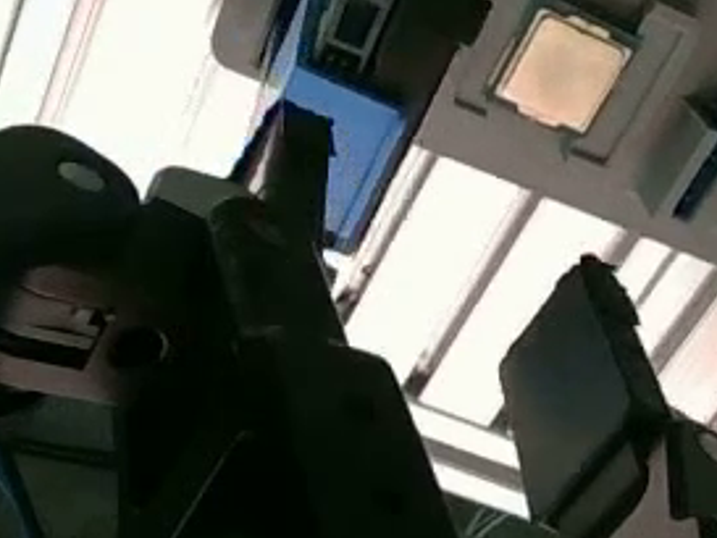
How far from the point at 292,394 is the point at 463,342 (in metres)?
0.31

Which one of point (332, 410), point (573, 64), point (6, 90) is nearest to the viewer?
point (332, 410)

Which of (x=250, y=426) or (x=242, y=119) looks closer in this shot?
(x=250, y=426)

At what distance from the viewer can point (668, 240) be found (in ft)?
1.20

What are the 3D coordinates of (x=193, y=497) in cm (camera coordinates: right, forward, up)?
(-1.5, 9.7, -2.1)

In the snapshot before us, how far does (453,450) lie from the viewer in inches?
16.70

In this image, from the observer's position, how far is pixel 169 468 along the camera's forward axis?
0.10 meters

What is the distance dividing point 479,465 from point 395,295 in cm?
9.1

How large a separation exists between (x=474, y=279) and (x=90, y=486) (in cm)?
120.2

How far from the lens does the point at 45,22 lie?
1.095ft

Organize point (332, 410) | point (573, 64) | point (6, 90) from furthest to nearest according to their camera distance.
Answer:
point (6, 90) > point (573, 64) > point (332, 410)

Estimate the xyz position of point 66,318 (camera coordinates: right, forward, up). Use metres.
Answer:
(-0.029, 0.103, -0.005)

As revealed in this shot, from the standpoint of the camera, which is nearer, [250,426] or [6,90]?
[250,426]

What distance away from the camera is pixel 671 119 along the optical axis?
1.114 ft

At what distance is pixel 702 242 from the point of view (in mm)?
365

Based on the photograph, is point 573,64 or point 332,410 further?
point 573,64

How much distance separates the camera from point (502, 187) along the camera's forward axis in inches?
14.25

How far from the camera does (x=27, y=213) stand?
9.9cm

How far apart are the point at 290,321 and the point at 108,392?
21 mm

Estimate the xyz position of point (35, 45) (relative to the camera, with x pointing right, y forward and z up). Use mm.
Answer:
(-104, 338, 72)

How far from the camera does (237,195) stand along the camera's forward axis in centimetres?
12.5

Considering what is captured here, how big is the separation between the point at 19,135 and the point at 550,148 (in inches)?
10.06

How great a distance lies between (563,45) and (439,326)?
0.12m
